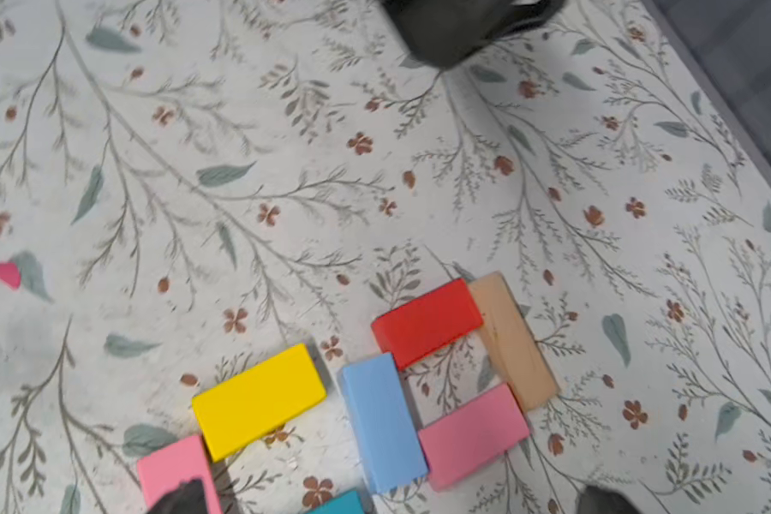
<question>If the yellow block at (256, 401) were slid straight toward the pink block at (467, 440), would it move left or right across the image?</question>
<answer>right</answer>
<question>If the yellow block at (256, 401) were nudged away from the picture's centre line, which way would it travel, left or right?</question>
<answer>left</answer>
